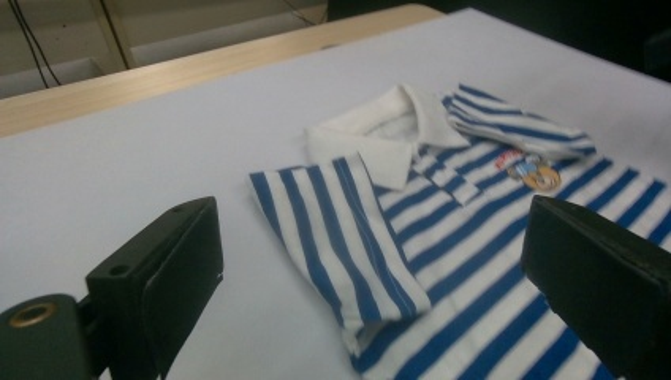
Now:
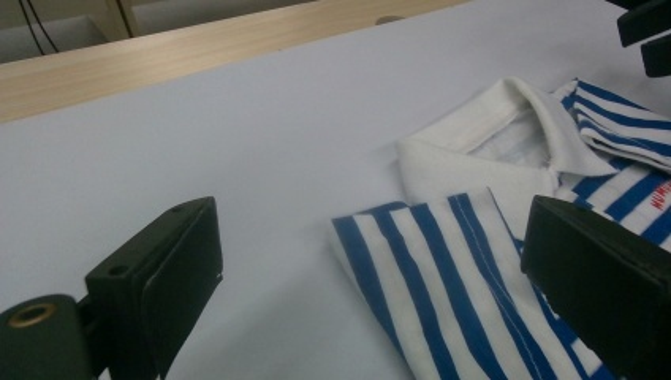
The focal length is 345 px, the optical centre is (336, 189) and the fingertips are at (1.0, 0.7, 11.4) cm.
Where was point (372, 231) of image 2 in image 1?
[275, 180]
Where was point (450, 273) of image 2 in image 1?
[326, 204]
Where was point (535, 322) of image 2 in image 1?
[379, 232]
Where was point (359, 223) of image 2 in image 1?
[267, 175]
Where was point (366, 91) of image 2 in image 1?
[296, 96]
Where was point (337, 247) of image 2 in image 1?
[250, 190]
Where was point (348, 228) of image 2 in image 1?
[259, 178]
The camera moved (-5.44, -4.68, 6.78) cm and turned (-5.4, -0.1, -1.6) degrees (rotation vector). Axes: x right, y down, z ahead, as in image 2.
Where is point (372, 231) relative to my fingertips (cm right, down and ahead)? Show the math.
Match in image 1: (275, 180)
Lens distortion: small
With the camera's turn undone = (275, 180) rotated by (5.4, 0.1, 1.6) degrees = (276, 146)
Disparity in x = 276 - 372 = -96 px
Pixels from centre = 276 - 336 = -60 px
Depth = (focal length · move right - pixels from centre · move ahead) / disparity = (345 · (-5.44) - (-60) · 6.78) / (-96) = (-1876.8 - (-406.8)) / (-96) = -1470 / (-96) = 15.3 cm
Right of the camera = (x - centre x) · depth / focal length = (372 - 336) · 15.3 / 345 = 1.6 cm
Down from the camera = (y - centre y) · depth / focal length = (231 - 189) · 15.3 / 345 = 1.9 cm
Offset = (right, down, depth) - fingertips = (1.6, 1.9, 15.3) - (1.0, 0.7, 11.4) = (0.6, 1.2, 3.9) cm
Between the fingers? no
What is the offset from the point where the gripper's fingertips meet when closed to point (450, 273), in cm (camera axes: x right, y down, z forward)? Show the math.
Match in image 1: (326, 204)
Lens distortion: small
With the camera's turn undone = (326, 204) rotated by (5.4, 0.1, 1.6) degrees = (327, 171)
Disparity in x = 327 - 450 = -123 px
Pixels from centre = 327 - 336 = -9 px
Depth = (focal length · move right - pixels from centre · move ahead) / disparity = (345 · (-5.44) - (-9) · 6.78) / (-123) = (-1876.8 - (-61.02)) / (-123) = -1815.78 / (-123) = 14.8 cm
Right of the camera = (x - centre x) · depth / focal length = (450 - 336) · 14.8 / 345 = 4.9 cm
Down from the camera = (y - centre y) · depth / focal length = (273 - 189) · 14.8 / 345 = 3.6 cm
Offset = (right, down, depth) - fingertips = (4.9, 3.6, 14.8) - (1.0, 0.7, 11.4) = (3.9, 2.9, 3.4) cm
Between the fingers? no
